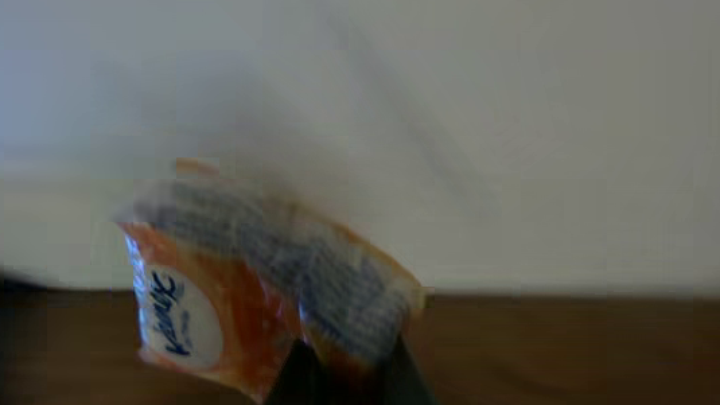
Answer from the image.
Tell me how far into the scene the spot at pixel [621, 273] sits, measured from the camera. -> 45.4cm
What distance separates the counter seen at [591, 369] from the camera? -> 41.2cm
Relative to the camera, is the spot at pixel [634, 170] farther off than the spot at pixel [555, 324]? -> no
